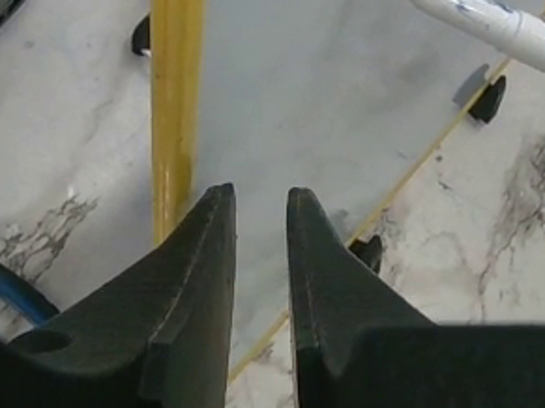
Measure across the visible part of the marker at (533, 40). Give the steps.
Actual size ≈ 1.0 cm
Edges: (523, 63), (544, 19)
Size in the image = √((544 - 523)² + (63 - 19)²) = 49 px
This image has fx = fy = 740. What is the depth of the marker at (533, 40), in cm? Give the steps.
Distance = focal length × actual size / size in the image = 740 × 1.0 / 49 = 15.1 cm
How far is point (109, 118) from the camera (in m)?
0.351
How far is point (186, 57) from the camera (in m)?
0.109
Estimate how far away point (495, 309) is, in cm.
41.1
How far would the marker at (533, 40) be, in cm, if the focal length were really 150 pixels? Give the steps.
Distance = focal length × actual size / size in the image = 150 × 1.0 / 49 = 3.1 cm
